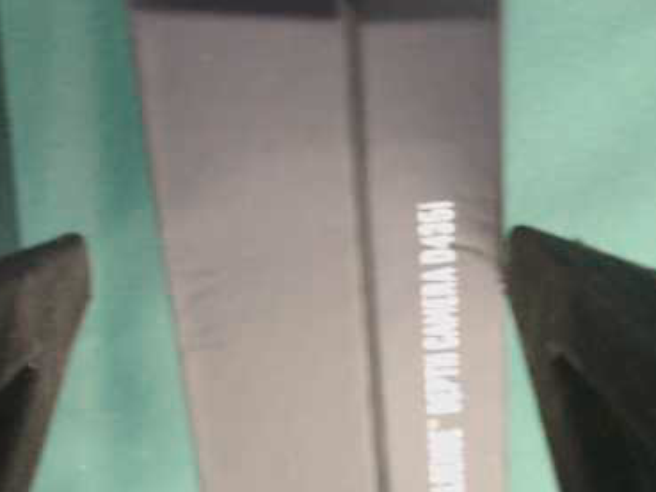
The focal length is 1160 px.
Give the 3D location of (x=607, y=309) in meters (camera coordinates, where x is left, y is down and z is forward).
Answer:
(-0.029, 0.007, 0.123)

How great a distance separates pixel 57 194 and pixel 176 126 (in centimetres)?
10.9

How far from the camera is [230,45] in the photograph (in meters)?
0.16

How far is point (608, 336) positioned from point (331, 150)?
58mm

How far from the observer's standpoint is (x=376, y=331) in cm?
18.2

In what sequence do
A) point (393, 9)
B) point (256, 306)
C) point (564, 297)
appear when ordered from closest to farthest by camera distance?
1. point (564, 297)
2. point (393, 9)
3. point (256, 306)

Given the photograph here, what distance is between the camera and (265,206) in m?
0.17

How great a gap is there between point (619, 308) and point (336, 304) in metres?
0.07

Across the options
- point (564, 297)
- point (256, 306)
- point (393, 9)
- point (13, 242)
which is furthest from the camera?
point (13, 242)

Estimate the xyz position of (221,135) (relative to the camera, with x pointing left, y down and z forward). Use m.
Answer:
(0.015, -0.016, 0.167)

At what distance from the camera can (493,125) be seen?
16.6 cm

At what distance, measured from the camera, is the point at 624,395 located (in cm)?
11.9

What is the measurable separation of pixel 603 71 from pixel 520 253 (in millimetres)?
110

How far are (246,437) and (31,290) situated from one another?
2.62 inches

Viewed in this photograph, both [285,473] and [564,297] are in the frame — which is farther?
[285,473]

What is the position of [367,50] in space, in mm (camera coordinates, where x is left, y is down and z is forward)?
(-5, -27, 161)

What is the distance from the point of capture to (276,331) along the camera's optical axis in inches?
7.18

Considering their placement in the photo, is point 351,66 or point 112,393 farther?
point 112,393

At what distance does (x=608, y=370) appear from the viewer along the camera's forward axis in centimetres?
12.4

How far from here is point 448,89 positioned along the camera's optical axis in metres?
0.16

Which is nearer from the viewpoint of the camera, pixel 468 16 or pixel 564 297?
pixel 564 297

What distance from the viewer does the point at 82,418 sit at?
0.969 ft

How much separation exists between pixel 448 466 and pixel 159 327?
4.34 inches
